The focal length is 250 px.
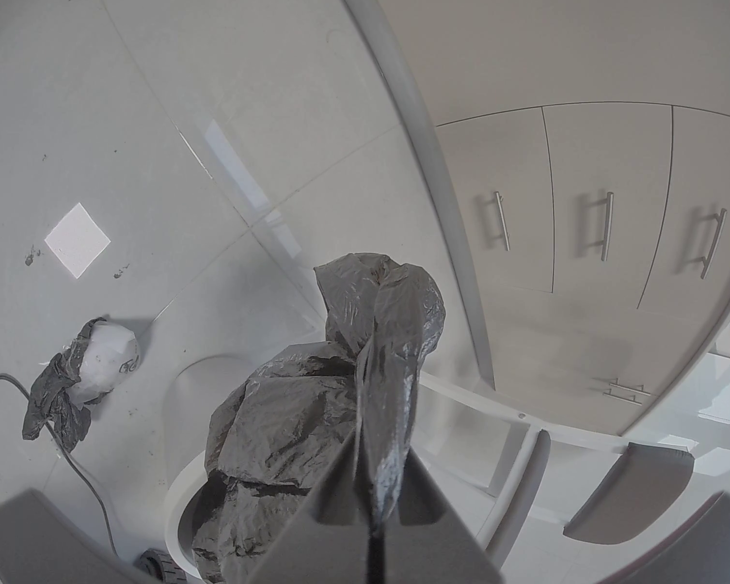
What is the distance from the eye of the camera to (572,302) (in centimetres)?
53.1

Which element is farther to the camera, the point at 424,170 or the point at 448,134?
the point at 424,170

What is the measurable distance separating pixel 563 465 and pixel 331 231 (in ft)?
4.218

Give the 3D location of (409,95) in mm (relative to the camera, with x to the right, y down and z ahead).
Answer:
(98, -451, 481)

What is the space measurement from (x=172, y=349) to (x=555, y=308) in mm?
853

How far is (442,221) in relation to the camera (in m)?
0.717

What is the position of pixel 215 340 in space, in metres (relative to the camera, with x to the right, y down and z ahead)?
(-0.235, 0.076, 0.357)

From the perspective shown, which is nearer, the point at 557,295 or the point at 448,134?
the point at 448,134

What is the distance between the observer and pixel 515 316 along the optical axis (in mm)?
708

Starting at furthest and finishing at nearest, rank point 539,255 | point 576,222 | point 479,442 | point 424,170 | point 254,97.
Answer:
point 479,442, point 424,170, point 539,255, point 576,222, point 254,97

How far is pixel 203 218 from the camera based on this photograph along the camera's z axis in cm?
31.8

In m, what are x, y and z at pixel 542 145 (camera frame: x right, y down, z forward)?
(0.316, -0.267, 0.353)

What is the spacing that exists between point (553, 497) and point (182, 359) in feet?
4.399

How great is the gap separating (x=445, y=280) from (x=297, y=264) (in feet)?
1.750

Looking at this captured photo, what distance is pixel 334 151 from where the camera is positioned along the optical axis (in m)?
0.444

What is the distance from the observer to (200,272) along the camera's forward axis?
0.328 m

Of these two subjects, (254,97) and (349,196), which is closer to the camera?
(254,97)

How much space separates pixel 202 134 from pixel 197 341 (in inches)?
12.06

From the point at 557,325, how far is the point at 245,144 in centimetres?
86.1

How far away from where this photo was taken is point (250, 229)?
0.370 metres

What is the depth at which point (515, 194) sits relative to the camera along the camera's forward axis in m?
0.458

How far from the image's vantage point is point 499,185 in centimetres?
46.8

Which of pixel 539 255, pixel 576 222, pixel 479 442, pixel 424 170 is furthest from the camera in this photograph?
pixel 479 442
